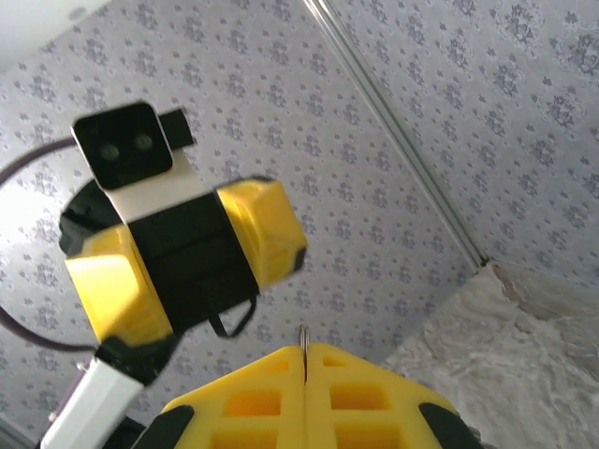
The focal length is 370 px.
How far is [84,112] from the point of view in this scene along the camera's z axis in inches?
26.95

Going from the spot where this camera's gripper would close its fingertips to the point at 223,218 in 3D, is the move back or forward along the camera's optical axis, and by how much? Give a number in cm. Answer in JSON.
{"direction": "forward", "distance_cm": 11.9}

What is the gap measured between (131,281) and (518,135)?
2.064 ft

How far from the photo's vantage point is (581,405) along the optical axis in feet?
1.723

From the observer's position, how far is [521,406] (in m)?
0.574

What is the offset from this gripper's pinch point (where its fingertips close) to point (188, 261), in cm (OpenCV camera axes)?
(-6.4, -1.5, 11.1)

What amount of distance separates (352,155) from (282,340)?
455 millimetres

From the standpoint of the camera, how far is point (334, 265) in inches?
33.66

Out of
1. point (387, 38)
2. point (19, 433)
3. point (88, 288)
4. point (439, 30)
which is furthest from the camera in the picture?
point (19, 433)

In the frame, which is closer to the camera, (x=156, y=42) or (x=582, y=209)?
(x=582, y=209)

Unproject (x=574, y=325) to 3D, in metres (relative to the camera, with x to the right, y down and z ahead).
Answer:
(0.474, 0.175, 0.627)

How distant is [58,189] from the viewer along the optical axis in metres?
0.689

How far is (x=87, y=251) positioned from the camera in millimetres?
149

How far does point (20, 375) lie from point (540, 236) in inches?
41.43

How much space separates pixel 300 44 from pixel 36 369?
852 mm

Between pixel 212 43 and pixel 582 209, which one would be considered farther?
pixel 212 43

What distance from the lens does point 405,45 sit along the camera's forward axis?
2.136ft

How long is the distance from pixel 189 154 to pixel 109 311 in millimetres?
652

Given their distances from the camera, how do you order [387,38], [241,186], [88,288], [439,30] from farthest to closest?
[387,38]
[439,30]
[241,186]
[88,288]

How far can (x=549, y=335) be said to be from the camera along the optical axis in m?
0.640

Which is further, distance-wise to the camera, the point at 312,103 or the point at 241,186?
the point at 312,103

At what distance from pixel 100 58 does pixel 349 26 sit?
0.490 meters

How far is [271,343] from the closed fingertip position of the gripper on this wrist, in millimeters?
783

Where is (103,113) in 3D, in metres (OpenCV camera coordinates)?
(-0.104, -0.059, 0.191)

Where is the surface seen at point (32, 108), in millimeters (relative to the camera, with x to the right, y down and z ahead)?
(-491, -214, 662)

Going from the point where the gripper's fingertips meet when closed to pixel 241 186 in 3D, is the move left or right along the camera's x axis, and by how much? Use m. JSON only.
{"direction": "left", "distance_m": 0.031}

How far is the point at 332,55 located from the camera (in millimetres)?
794
